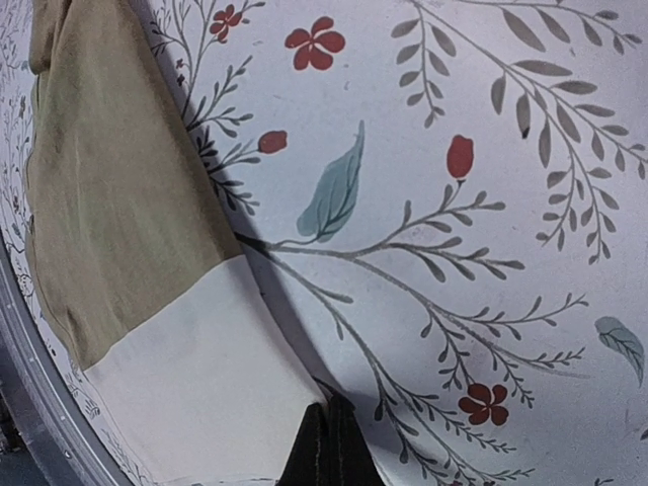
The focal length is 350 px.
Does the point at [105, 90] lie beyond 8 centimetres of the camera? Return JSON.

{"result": true}

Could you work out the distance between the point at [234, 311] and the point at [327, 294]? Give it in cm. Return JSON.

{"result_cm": 3.0}

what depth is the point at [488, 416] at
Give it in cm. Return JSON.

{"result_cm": 7.6}

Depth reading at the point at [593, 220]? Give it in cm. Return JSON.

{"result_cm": 6.0}

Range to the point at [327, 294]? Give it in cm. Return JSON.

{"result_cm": 9.0}

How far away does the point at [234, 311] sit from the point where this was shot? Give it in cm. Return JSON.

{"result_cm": 9.9}

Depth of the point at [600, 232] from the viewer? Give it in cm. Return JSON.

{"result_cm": 6.0}

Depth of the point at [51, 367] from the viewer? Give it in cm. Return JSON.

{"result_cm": 22.8}

